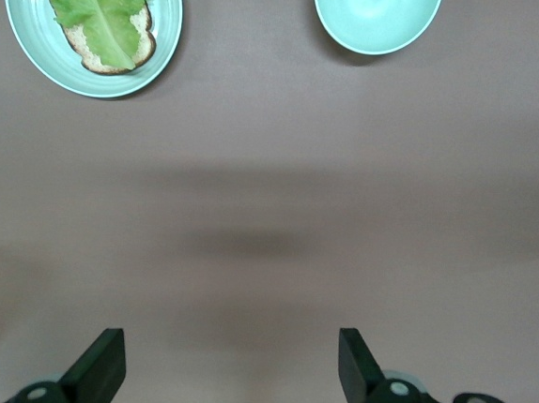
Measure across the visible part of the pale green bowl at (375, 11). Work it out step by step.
True size: about 12.4 cm
Opposite edges: (317, 12), (436, 12)
Size in the image = 436 - 317 = 119 px
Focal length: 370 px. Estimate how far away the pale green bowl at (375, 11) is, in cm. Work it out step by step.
Distance = focal length * true size / size in the image = 370 * 12.4 / 119 = 38.6 cm
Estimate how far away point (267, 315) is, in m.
0.537
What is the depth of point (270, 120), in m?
0.464
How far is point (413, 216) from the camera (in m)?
0.495
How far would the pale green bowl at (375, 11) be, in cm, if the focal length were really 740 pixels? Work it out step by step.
Distance = focal length * true size / size in the image = 740 * 12.4 / 119 = 77.1 cm
